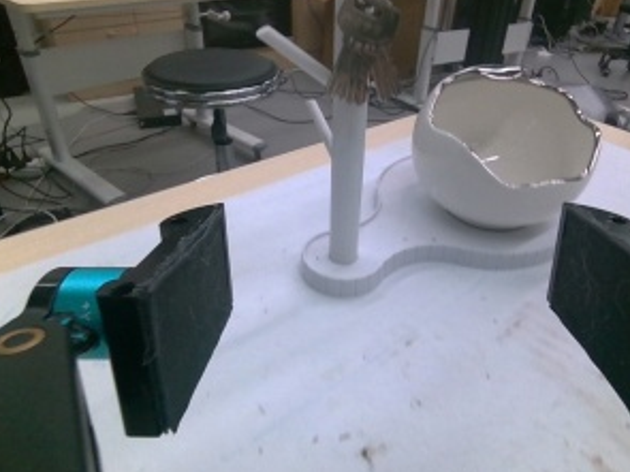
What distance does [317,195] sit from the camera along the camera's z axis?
0.412 m

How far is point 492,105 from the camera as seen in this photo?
0.372 meters

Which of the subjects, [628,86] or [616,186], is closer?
[616,186]

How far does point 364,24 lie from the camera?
0.218 m

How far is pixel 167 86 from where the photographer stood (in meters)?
1.026

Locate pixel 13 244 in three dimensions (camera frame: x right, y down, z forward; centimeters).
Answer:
(-22.1, 0.6, 35.7)

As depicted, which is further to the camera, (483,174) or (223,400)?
(483,174)

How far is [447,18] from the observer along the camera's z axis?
2.098 m

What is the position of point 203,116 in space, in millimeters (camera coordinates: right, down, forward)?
(-458, -499, 1961)

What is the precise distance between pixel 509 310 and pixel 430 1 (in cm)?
204.7

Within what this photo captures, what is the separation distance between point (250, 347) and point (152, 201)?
0.194 metres

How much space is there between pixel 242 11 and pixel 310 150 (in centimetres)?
226.1

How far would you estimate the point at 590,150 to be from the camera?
31.8 centimetres

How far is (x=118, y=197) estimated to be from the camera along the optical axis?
4.753 feet

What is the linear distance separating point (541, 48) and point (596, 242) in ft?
12.744

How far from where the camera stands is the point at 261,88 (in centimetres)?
107.1

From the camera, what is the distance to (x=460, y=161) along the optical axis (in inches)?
12.05

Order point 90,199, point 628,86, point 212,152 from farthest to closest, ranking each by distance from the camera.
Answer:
point 628,86 > point 212,152 > point 90,199

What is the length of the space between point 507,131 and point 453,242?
122 millimetres

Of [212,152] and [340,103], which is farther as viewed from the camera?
[212,152]

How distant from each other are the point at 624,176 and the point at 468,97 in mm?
227

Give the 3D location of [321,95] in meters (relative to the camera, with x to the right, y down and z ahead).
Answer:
(0.037, -0.737, 2.415)

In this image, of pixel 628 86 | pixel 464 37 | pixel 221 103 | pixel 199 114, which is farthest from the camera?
pixel 628 86
